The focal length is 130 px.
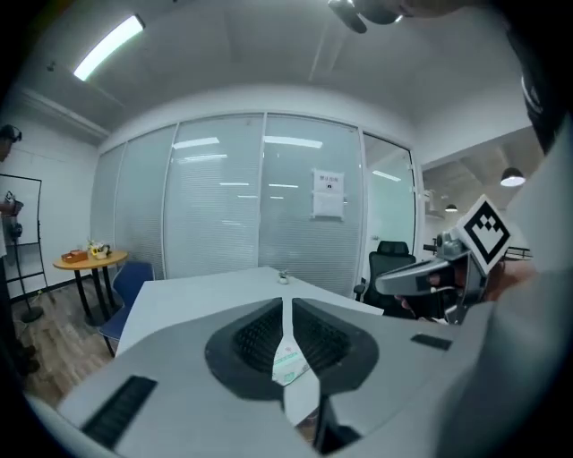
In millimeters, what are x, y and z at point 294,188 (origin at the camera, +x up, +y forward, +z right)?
(434, 1354, 79)

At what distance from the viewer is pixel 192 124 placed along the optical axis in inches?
49.59

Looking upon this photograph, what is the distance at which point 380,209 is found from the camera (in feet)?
5.04

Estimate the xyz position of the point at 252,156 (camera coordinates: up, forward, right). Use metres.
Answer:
(0.794, 1.315, -0.357)

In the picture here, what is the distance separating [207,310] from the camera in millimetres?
537

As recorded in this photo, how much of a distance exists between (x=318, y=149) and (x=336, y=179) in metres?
0.39

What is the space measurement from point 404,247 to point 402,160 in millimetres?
1313

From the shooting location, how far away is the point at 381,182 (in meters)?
1.52

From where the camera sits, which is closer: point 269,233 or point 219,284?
point 219,284

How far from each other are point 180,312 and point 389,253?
6.325 ft

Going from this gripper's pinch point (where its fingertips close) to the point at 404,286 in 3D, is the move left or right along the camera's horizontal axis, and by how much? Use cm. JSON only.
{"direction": "right", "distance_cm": 13.6}

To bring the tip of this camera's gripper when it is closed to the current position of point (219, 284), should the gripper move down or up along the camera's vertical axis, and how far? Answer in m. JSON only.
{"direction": "down", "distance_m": 0.324}

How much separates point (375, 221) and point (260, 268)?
1.48m

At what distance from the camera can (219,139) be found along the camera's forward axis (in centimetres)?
128.9

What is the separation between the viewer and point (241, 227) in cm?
134.4

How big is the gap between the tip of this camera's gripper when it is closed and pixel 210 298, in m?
0.77

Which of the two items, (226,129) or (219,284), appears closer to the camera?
(219,284)

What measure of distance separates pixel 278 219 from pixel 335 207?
2.018 ft

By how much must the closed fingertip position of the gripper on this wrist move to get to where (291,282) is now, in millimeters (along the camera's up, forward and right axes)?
(-333, 853, 29)

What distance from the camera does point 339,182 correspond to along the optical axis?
1375mm

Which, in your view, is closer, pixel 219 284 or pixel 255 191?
pixel 219 284

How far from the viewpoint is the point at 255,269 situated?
3.983 feet

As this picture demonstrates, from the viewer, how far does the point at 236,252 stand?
1353mm

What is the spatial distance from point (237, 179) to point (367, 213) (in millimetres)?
1474

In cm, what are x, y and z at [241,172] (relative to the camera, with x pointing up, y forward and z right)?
(61.3, 131.8, -47.4)
